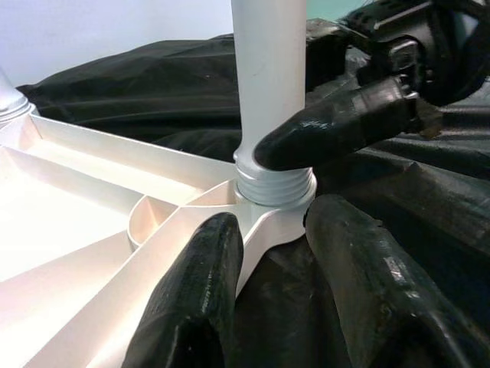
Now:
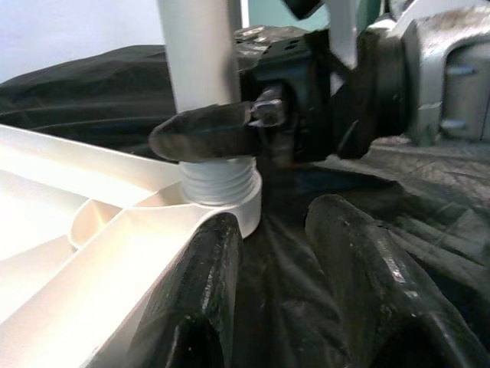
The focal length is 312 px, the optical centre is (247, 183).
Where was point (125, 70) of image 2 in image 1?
[156, 66]
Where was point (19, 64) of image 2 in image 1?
[54, 62]
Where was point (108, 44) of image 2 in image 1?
[136, 41]
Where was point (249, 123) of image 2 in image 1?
moved
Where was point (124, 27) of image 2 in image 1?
[151, 24]
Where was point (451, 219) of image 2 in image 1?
out of view
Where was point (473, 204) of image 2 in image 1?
out of view
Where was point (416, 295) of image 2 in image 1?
on the gripper
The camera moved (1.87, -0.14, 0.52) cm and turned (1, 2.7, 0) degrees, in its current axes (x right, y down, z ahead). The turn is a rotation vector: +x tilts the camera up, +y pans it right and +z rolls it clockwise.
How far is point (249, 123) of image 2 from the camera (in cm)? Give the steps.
Match in image 1: it moved, so can't triangulate
Estimated depth ≈ 13.2 cm
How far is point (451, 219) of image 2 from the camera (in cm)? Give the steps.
Match in image 1: out of view, so can't triangulate
Estimated depth ≈ 19.4 cm
